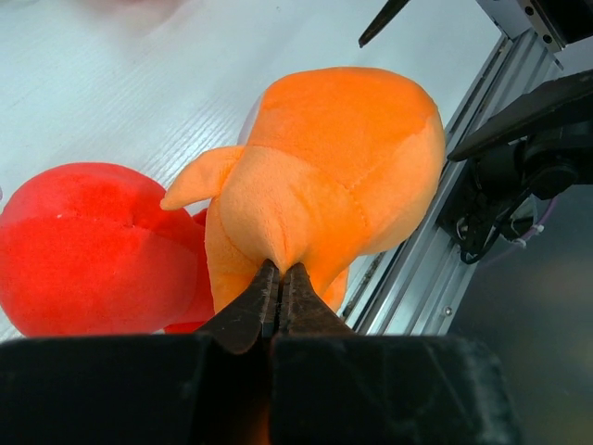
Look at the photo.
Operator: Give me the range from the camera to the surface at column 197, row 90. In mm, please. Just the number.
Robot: 332
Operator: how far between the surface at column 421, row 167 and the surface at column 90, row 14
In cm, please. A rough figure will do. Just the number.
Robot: 31
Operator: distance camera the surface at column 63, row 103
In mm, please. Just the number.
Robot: 284
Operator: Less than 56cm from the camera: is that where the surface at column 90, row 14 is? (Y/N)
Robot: Y
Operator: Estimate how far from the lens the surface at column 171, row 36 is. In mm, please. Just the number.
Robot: 330
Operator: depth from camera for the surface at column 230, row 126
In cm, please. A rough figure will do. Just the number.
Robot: 34
